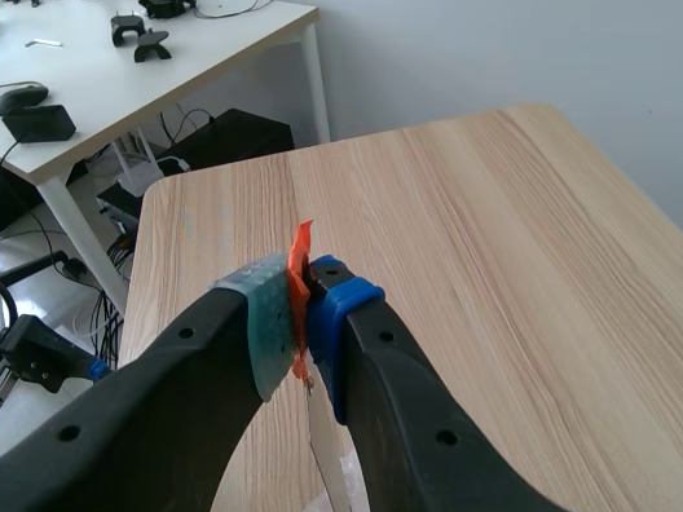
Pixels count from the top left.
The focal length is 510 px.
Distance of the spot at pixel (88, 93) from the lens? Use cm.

It's about 94.1 cm away.

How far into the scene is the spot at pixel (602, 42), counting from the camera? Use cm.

Around 80.6 cm.

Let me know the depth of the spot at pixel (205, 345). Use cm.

8.6 cm or so.

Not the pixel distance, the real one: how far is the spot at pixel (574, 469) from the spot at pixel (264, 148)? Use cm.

Looks like 100.8 cm.

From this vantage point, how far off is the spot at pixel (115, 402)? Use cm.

Its depth is about 7.0 cm.

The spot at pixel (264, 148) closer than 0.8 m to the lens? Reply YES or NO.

NO

